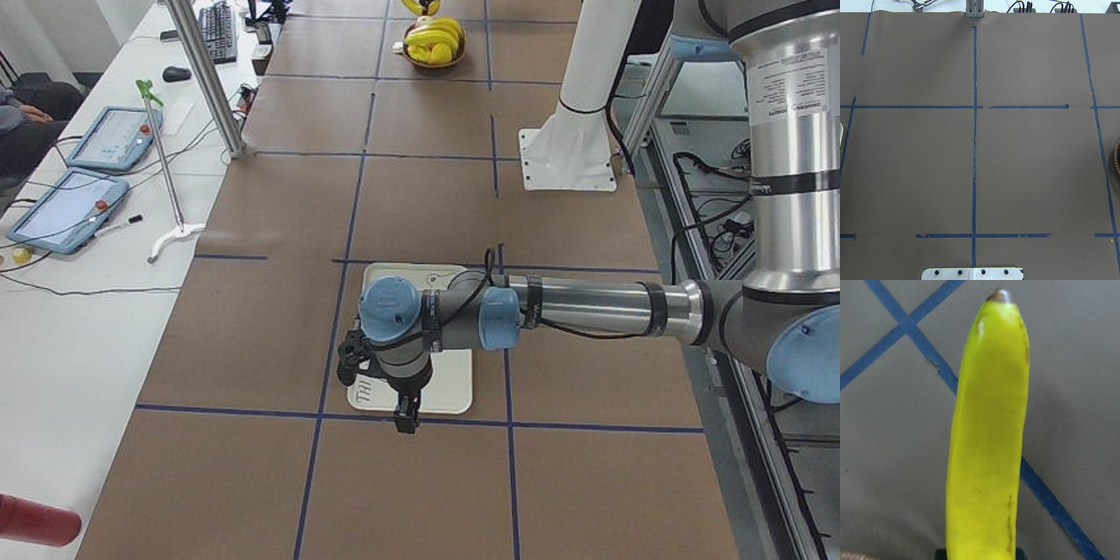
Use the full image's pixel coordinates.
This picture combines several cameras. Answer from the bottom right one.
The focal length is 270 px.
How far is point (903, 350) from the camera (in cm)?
21.6
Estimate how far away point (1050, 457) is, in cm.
18.8
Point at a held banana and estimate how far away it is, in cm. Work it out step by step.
Position in the image: (989, 443)
Opposite edges: (952, 423), (1023, 428)
Size in pixels = sqrt((1023 - 952)**2 + (428 - 423)**2) = 71 px
Actual size ~ 3.4 cm
Depth = focal length * actual size / size in pixels = 270 * 3.4 / 71 = 12.9 cm
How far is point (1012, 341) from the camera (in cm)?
11.7
